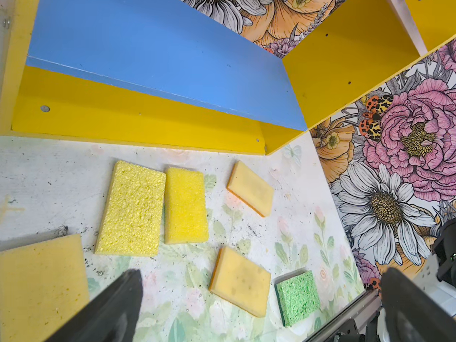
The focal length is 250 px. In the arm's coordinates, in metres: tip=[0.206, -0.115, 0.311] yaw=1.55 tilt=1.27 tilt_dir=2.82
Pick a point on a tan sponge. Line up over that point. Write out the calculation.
Tan sponge: at (40, 293)
Spot straight below the gripper: (65, 334)
Gap right in the image: about -0.040 m
Gap up in the image: about 0.029 m
Image right, in the arm's axes = (cos(yaw), sin(yaw)) = (cos(1.55), sin(1.55)) = (0.021, 1.000)
Image up, in the arm's axes = (-sin(yaw), cos(yaw)) = (-1.000, 0.021)
Move = gap right * image right + gap up * image up = -0.040 * (0.021, 1.000) + 0.029 * (-1.000, 0.021) = (-0.030, -0.039) m
Target = tip + move = (0.206, -0.115) + (-0.030, -0.039) = (0.176, -0.154) m
Distance to move = sqrt((-0.030)^2 + (-0.039)^2) = 0.049 m
Lined up to begin with (within 0.02 m)? 0.049 >= 0.02, so no
